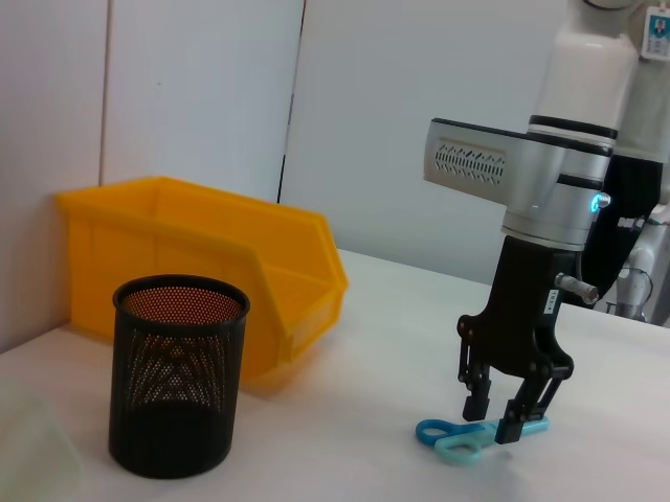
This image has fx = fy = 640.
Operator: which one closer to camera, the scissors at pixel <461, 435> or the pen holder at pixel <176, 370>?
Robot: The pen holder
